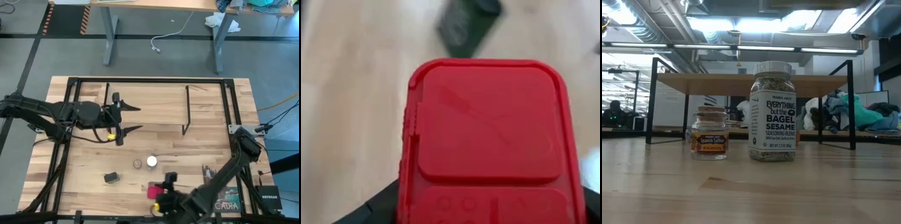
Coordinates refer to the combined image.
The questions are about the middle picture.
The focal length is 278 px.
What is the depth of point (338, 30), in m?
0.283
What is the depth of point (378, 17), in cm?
30.6
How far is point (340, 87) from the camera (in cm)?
26.3
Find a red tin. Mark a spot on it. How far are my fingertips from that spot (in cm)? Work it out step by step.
Where the fingertips would meet: at (482, 180), depth ≈ 10.9 cm
Red tin: at (489, 170), depth ≈ 7.2 cm
Forward = object depth - fingertip depth = 7.2 - 10.9 = -3.7 cm
Right of the fingertips ≈ -0.2 cm
Down from the fingertips ≈ -0.9 cm
Total distance = sqrt(forward^2 + right^2 + down^2) = sqrt((-3.7)^2 + (-0.2)^2 + (-0.9)^2) = 3.8 cm
